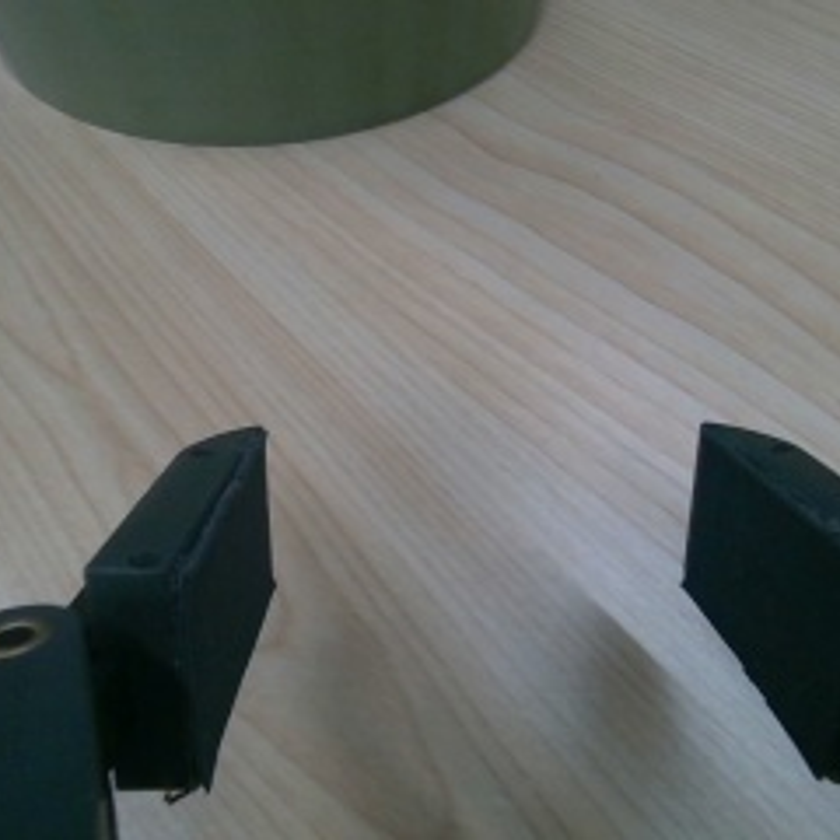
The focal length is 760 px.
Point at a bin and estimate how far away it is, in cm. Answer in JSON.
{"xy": [250, 68], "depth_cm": 16.6}
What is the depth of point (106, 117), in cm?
18.3
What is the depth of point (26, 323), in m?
0.15
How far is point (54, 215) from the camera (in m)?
0.17
